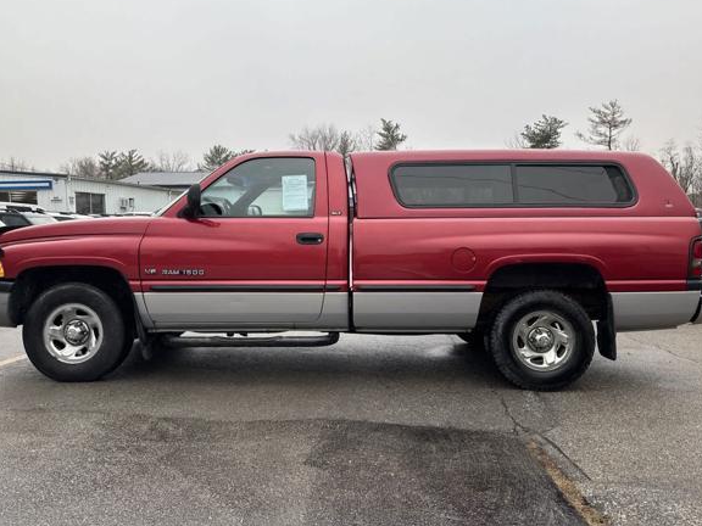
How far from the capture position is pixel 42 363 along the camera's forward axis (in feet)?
15.5

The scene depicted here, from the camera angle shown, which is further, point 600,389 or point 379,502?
point 600,389

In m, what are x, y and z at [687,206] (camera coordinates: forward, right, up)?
(4.53, 2.72, 0.46)

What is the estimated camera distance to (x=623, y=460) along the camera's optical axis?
10.9 ft

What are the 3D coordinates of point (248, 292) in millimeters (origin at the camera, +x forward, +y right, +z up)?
(4526, -831, -240)

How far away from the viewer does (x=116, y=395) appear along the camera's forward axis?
14.8ft

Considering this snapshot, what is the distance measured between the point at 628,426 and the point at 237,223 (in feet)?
10.7

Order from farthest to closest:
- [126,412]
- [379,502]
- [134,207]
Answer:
[134,207] > [126,412] > [379,502]

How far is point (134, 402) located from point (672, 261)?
4333mm

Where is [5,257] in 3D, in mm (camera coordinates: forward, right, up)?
(4614, -2853, 46)

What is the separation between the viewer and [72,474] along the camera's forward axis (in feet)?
10.3

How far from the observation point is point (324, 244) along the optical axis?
177 inches

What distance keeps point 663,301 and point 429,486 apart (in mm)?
2695

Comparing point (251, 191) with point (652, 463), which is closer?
point (652, 463)

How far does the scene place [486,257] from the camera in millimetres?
4433

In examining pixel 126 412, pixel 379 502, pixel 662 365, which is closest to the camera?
pixel 379 502

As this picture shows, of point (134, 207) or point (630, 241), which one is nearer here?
point (630, 241)

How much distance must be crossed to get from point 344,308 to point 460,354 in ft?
6.28

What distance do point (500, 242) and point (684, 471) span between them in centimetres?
195

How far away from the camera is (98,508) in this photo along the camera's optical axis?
2.75m

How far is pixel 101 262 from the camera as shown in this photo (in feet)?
14.9

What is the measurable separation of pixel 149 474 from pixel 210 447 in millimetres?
440

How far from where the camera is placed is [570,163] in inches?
183
